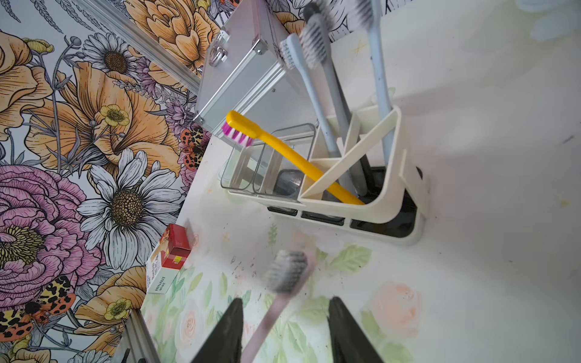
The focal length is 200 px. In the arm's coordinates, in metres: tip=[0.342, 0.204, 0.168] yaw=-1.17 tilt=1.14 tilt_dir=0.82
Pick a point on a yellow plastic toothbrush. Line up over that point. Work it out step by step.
Yellow plastic toothbrush: at (239, 125)
Where the gripper would land: (394, 310)
Offset right in the image ≈ -0.021 m
Offset up in the image ≈ 0.102 m
Image right, in the arm's axes = (cos(yaw), sin(yaw)) = (cos(-1.17), sin(-1.17)) = (0.390, -0.921)
Image up, in the arm's axes = (-sin(yaw), cos(yaw)) = (0.921, 0.390)
Move = offset right * image right + offset up * image up = -0.021 * (0.390, -0.921) + 0.102 * (0.921, 0.390) = (0.086, 0.059) m
Target = tip + move = (0.342, 0.204) + (0.086, 0.059) = (0.428, 0.263) m
Distance to move = sqrt(0.086^2 + 0.059^2) = 0.104 m
Lined up before the move (within 0.02 m)? 0.104 >= 0.02, so no
